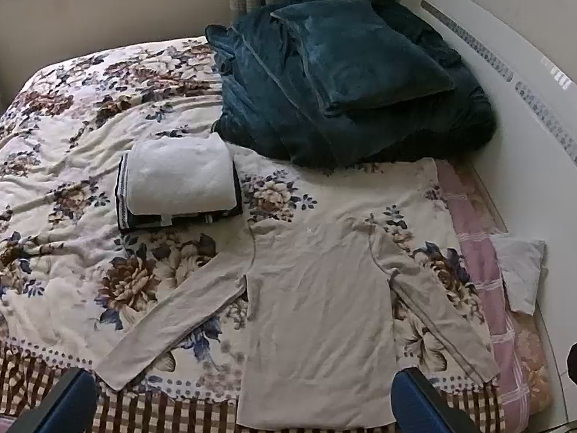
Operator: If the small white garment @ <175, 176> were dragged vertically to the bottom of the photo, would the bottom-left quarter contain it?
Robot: yes
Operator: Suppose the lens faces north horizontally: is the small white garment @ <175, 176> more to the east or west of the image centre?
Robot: west
